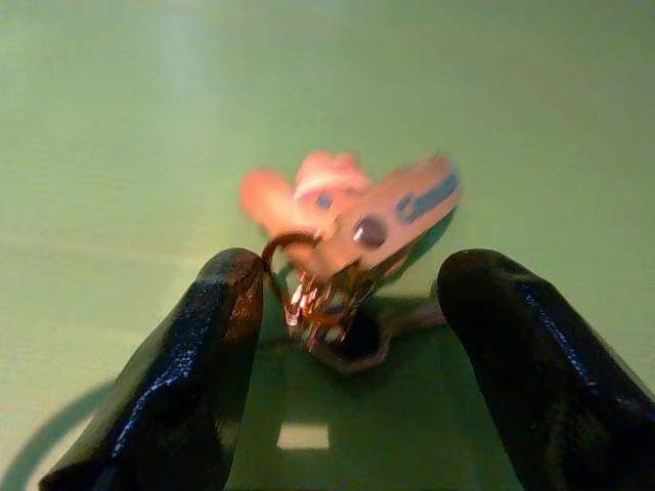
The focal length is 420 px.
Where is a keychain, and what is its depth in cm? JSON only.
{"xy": [346, 229], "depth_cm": 9.7}
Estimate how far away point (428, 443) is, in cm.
9.2
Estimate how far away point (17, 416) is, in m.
0.09
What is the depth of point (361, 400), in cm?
9.9
